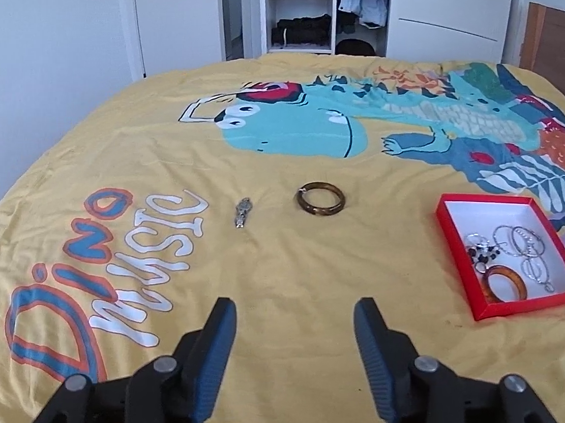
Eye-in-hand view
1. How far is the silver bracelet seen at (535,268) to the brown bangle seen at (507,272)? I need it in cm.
Somewhere around 7.0 cm.
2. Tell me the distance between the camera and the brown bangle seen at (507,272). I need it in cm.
Roughly 37.1 cm from the viewpoint.
